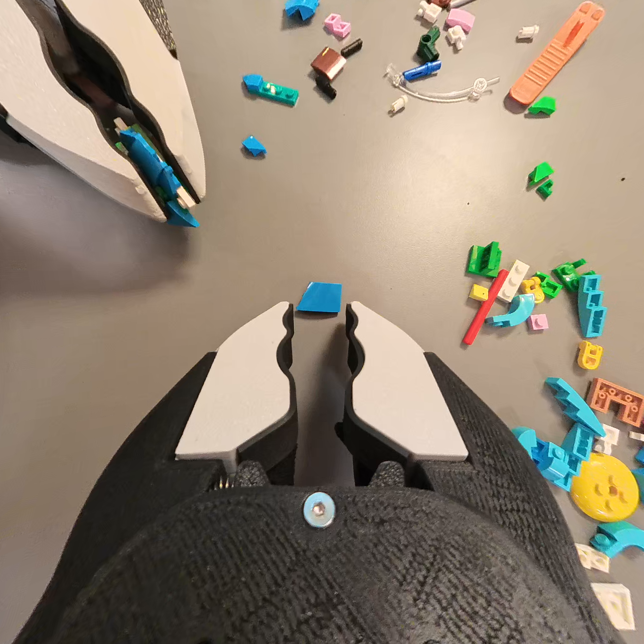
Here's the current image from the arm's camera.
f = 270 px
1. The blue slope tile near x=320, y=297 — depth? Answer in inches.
6.0 inches
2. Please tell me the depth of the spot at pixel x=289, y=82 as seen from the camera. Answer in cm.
17.7 centimetres
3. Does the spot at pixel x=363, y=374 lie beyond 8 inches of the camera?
Nope
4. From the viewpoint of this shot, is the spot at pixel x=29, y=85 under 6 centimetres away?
Nope
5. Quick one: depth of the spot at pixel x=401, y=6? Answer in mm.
182 millimetres
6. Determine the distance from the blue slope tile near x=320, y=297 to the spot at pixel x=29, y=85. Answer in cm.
13.9 centimetres
